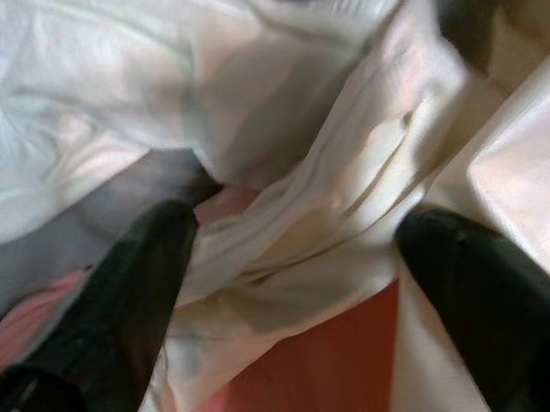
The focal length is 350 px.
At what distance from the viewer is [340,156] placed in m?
0.091

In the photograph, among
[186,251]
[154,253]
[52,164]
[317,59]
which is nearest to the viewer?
[154,253]

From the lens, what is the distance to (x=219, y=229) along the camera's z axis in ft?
0.352

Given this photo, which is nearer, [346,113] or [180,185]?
[346,113]

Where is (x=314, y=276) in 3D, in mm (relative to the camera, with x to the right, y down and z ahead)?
(12, 23, 106)

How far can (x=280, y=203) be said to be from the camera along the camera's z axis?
0.098 meters

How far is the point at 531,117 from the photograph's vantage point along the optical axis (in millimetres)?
74

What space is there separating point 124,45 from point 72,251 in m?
0.116

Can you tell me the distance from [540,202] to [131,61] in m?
0.144

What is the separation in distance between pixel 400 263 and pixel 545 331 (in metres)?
0.042

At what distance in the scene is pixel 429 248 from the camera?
87mm

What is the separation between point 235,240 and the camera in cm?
10.1

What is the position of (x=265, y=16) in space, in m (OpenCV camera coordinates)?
(-0.003, -0.068, 0.128)

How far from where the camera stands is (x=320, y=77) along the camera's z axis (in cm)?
12.5

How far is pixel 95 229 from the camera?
188 mm

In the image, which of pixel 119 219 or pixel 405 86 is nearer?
pixel 405 86

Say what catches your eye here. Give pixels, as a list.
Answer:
- cream garment (318, 215)

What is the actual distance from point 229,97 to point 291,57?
0.031m
